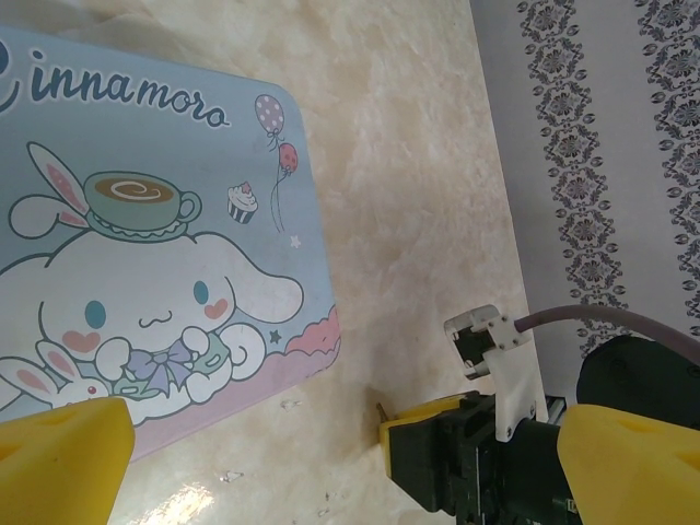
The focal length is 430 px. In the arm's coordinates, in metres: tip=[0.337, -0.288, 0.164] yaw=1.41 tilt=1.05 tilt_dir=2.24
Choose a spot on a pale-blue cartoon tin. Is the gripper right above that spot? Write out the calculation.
Pale-blue cartoon tin: pixel (164, 219)
Going straight down, the gripper lands at: (176, 403)
Error right in the image ≈ -0.012 m
Error up in the image ≈ 0.060 m
Image right, in the arm's axes = (cos(yaw), sin(yaw)) = (cos(1.41), sin(1.41)) = (0.160, 0.987)
Image up, in the arm's axes = (-sin(yaw), cos(yaw)) = (-0.987, 0.160)
Move = error right × image right + error up × image up = -0.012 × (0.160, 0.987) + 0.060 × (-0.987, 0.160) = (-0.061, -0.002) m
Goal = tip + move = (0.337, -0.288) + (-0.061, -0.002) = (0.276, -0.290) m
Distance to move = √((-0.061)² + (-0.002)²) = 0.061 m
Lined up (within 0.02 m)? 0.061 ≥ 0.02, so no
